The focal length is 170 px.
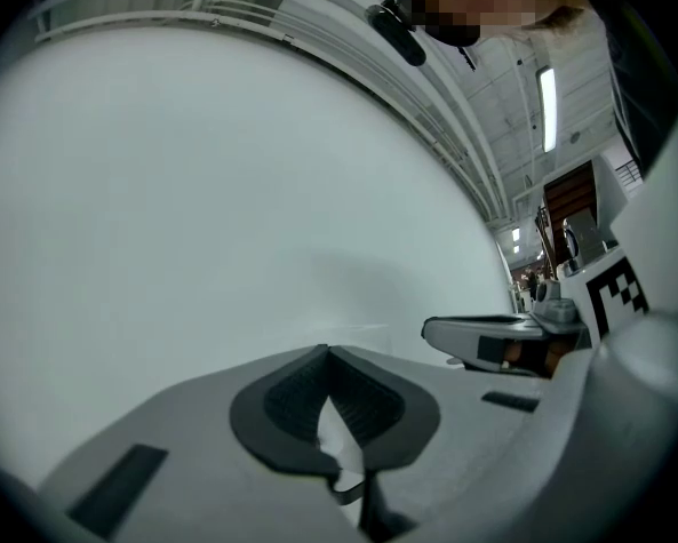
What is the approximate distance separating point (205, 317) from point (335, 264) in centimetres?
19.3

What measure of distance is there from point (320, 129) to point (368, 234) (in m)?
0.328

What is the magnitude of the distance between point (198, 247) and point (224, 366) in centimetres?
13.9

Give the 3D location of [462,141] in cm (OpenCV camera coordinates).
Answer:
(116.7, -119.4, 118.1)

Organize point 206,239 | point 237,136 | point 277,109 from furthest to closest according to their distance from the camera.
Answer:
point 277,109
point 237,136
point 206,239

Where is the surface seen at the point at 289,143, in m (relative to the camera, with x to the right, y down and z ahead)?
(-0.099, -0.268, 0.299)

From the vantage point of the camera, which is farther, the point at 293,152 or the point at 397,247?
the point at 397,247

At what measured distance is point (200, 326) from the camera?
0.486 feet

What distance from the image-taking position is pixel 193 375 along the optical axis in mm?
130

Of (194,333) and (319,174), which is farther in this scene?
(319,174)

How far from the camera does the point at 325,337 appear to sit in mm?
229

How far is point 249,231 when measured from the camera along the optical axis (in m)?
0.208

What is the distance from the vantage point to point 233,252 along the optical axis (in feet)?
0.623

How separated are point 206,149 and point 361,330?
389 millimetres

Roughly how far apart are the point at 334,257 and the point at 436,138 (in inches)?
65.65

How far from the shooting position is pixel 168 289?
137 millimetres

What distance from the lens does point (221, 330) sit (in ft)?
0.523

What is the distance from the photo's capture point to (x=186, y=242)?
0.159m

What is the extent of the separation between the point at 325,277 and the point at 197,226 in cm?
18.7

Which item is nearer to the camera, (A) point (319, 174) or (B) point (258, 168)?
(B) point (258, 168)

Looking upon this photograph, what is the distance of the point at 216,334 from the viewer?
0.156 m

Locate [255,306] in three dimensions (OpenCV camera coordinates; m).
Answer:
(-0.098, 0.043, 0.188)

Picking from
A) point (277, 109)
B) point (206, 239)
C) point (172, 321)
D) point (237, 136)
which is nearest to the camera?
point (172, 321)
